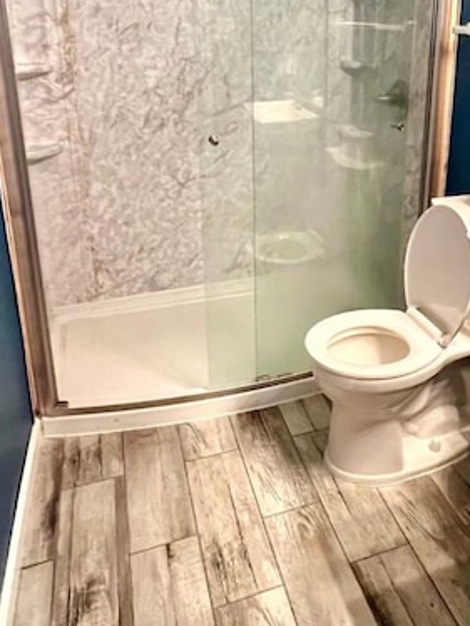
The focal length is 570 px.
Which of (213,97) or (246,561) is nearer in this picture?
(246,561)

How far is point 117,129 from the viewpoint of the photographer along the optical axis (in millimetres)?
2567

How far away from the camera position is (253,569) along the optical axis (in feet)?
5.52

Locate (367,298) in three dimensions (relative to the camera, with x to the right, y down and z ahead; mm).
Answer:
(570, -74, 2381)

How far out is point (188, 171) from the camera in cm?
271

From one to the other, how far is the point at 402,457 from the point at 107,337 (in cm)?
143

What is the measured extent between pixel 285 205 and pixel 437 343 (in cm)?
82

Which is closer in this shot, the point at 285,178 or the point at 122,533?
the point at 122,533

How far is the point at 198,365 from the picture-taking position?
8.11 feet

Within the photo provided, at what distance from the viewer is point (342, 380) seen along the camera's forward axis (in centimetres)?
169

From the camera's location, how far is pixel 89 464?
6.87 feet

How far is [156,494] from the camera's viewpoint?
76.6 inches

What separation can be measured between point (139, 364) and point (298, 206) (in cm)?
92

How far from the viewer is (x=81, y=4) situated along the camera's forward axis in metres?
2.30

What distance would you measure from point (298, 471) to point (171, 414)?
521 millimetres

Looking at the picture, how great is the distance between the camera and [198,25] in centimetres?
237

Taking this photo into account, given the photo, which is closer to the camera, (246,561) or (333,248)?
(246,561)

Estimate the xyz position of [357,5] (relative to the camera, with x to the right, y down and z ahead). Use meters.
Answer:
(0.48, -1.22, 2.00)

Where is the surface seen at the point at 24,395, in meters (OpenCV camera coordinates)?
(-0.65, 0.23, 2.08)

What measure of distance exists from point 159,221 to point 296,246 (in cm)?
84

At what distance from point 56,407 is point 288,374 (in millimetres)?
829
